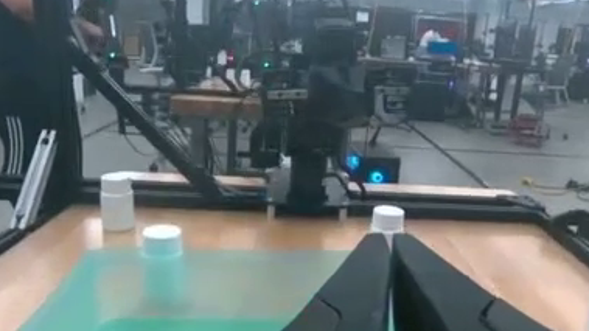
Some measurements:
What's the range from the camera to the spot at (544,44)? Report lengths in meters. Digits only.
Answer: 4.86
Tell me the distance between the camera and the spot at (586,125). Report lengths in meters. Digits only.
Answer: 4.70
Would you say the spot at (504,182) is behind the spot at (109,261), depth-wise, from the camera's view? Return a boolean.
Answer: True
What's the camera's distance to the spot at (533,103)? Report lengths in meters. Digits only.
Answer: 4.90
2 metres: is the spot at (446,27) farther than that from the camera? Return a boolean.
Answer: True
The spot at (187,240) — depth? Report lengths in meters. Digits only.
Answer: 0.66
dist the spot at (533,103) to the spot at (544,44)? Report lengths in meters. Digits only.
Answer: 0.60
